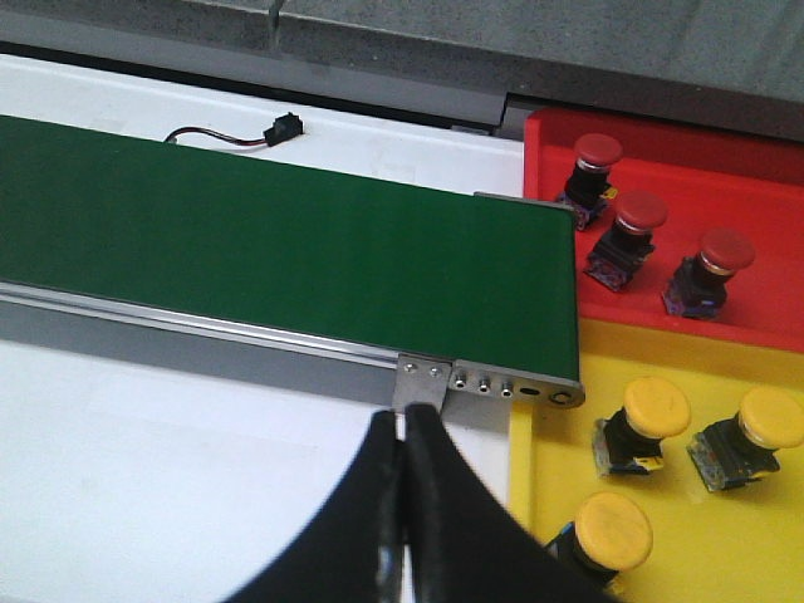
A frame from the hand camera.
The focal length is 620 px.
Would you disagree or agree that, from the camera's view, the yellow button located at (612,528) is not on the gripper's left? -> agree
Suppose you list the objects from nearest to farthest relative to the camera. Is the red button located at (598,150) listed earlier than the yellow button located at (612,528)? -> no
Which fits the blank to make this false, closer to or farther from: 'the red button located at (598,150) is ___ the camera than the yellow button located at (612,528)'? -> closer to
